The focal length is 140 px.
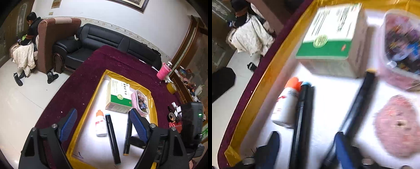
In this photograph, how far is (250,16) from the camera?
1296mm

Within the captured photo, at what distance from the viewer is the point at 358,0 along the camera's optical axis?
0.18m

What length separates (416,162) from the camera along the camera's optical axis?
0.273ft

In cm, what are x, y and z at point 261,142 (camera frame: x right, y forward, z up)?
(-8.1, 18.0, -8.6)

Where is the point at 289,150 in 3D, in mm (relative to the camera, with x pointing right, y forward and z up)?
(-32, 155, -82)

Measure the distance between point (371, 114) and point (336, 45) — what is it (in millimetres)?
81

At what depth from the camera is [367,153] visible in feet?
0.37

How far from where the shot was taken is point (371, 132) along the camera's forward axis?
0.405 ft

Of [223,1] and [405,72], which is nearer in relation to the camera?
[405,72]

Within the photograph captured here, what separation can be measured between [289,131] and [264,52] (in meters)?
1.62

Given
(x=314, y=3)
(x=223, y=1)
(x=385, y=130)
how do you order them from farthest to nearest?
1. (x=223, y=1)
2. (x=314, y=3)
3. (x=385, y=130)

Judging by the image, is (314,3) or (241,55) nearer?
(314,3)

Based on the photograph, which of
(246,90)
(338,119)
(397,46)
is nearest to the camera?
(397,46)

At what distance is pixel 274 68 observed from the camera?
7.39 inches

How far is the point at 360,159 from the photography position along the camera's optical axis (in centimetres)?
7.7

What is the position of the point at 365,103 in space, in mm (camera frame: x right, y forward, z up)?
(51, 134, -18)

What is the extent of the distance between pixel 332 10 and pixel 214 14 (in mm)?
3070

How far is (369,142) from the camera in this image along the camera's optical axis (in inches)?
4.68

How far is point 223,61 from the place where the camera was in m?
2.39

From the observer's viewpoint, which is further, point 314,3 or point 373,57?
point 314,3

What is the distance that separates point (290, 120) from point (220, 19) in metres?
3.11

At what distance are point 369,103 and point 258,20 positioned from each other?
156.9 centimetres

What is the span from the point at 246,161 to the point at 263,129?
120mm
